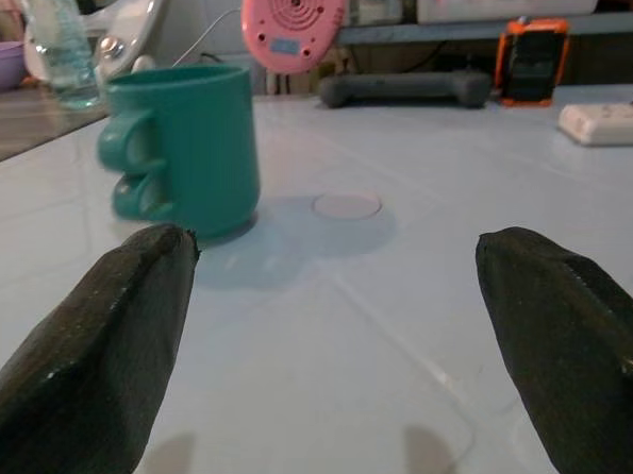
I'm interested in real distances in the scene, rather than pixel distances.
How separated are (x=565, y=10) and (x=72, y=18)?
2.086 ft

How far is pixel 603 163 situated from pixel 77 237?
0.39 metres

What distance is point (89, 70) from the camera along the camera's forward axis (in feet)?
2.00

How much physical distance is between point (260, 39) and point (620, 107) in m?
0.39

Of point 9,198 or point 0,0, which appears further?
point 0,0

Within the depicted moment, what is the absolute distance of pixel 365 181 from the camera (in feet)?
1.07

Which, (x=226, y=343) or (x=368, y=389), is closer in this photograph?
(x=368, y=389)

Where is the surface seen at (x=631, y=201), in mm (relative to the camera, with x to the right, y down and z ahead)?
(202, -23, 277)

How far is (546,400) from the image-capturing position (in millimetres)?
76

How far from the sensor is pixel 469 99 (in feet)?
1.54

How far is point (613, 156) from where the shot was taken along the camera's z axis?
1.121 feet

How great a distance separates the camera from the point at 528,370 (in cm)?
8.2

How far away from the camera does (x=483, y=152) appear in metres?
0.36

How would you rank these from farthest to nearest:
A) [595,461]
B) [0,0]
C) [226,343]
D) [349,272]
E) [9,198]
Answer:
[0,0] → [9,198] → [349,272] → [226,343] → [595,461]

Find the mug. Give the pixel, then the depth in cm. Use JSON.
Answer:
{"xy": [186, 153], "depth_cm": 20.9}

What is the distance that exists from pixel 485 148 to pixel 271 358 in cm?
28.5

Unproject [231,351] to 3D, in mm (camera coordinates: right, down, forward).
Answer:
(-36, 49, 182)

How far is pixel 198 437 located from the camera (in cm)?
14.9
